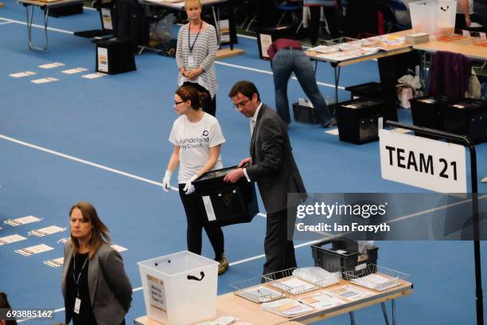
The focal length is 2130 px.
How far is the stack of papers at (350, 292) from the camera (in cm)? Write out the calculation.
Opposite edges: (327, 290), (373, 295)
True size ≈ 32.1 cm
Size in pixels = √((373 − 327)² + (295 − 290)²) = 46 px
Depth = focal length × true size ÷ size in pixels = 2130 × 32.1 ÷ 46 = 1486.4 cm
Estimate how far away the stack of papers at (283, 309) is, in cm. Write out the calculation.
Opposite edges: (263, 303), (310, 312)
True size ≈ 32.1 cm
Size in pixels = √((310 − 263)² + (312 − 303)²) = 48 px
Depth = focal length × true size ÷ size in pixels = 2130 × 32.1 ÷ 48 = 1424.4 cm
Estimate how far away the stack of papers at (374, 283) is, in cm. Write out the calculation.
Opposite edges: (350, 279), (397, 285)
True size ≈ 33.6 cm
Size in pixels = √((397 − 350)² + (285 − 279)²) = 47 px
Depth = focal length × true size ÷ size in pixels = 2130 × 33.6 ÷ 47 = 1522.7 cm
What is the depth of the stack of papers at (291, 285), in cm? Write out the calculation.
Opposite edges: (270, 282), (317, 288)
True size ≈ 33.7 cm
Size in pixels = √((317 − 270)² + (288 − 282)²) = 47 px
Depth = focal length × true size ÷ size in pixels = 2130 × 33.7 ÷ 47 = 1527.3 cm
